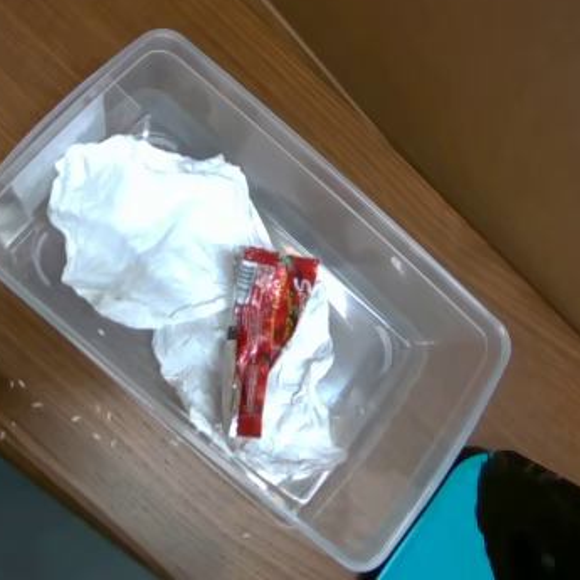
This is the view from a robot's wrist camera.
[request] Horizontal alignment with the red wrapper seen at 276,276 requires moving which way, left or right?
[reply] right
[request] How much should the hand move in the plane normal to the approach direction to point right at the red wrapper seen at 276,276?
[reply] right by 1.6 inches, then down by 4.1 inches
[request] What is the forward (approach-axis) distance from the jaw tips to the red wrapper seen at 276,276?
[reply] 11.5 inches
